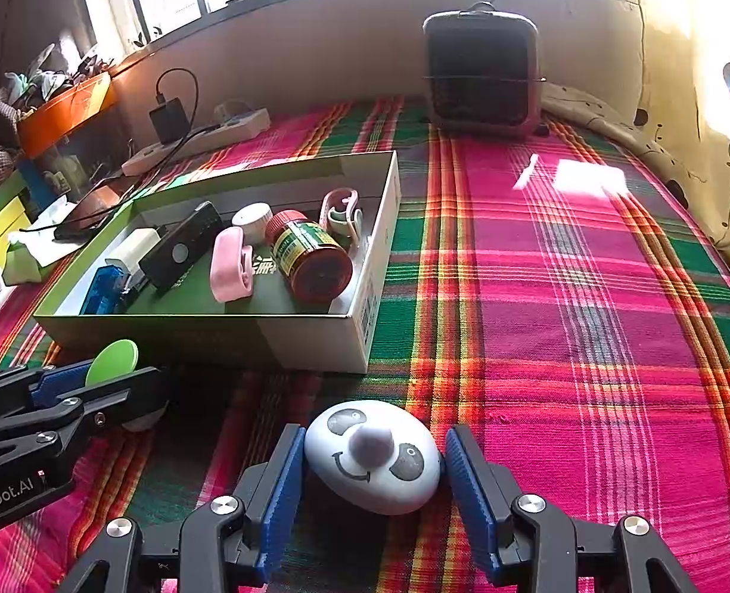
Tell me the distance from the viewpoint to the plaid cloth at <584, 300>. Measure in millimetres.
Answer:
160 mm
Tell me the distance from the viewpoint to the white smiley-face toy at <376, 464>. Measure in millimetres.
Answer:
97 mm
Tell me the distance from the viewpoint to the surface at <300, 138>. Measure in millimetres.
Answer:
406 mm
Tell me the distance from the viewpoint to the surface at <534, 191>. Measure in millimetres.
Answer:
244 mm
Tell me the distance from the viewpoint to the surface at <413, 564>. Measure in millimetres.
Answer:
93 mm
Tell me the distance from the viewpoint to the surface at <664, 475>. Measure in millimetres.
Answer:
91 mm
